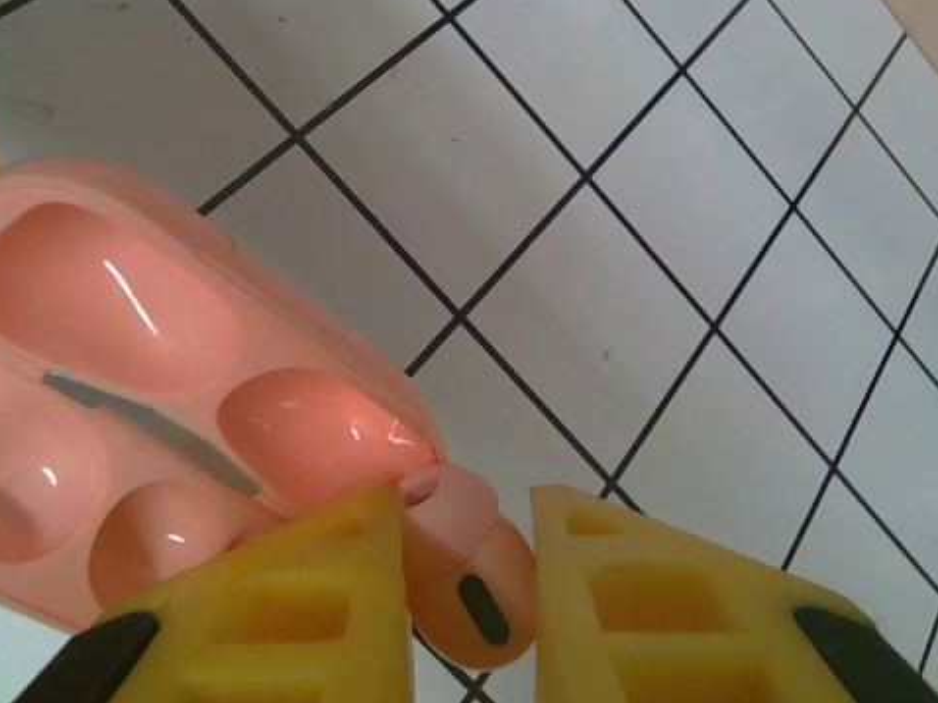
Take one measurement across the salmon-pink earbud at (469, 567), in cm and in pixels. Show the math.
True size ≈ 2.1 cm
Endpoints: (463, 468), (476, 668)
Size in pixels = √((476 − 463)² + (668 − 468)²) = 200 px
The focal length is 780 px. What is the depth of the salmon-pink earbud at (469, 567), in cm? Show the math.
Distance from the camera = focal length × true size / size in pixels = 780 × 2.1 / 200 = 8.2 cm
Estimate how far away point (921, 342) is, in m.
0.454
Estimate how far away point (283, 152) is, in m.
0.310
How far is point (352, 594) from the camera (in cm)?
6.7
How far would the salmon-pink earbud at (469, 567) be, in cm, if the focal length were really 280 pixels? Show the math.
Distance from the camera = focal length × true size / size in pixels = 280 × 2.1 / 200 = 2.9 cm
